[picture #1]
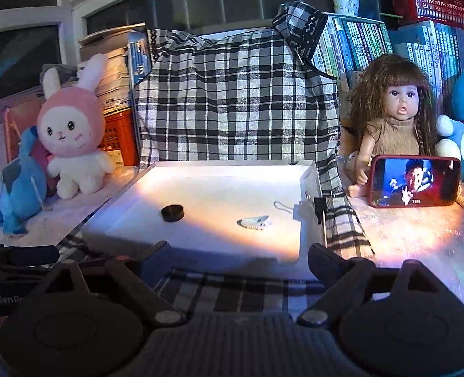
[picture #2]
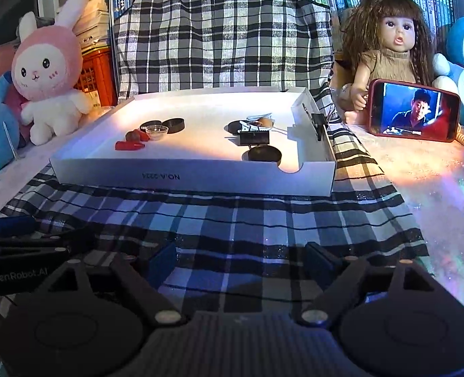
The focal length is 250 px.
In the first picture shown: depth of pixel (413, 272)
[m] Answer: 0.070 m.
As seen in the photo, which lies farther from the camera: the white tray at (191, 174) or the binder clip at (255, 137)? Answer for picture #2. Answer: The binder clip.
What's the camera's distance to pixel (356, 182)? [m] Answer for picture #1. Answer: 0.362 m.
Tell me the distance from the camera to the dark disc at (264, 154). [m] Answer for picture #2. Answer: 0.256 m.
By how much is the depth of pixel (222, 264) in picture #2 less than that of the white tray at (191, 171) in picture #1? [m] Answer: 0.305 m.
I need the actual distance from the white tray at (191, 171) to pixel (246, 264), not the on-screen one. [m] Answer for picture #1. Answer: 0.264 m.
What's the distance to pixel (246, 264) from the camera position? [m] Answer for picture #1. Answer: 0.240 m.
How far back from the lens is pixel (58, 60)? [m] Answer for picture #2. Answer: 0.334 m.
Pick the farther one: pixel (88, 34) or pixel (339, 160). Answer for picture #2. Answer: Pixel (88, 34).
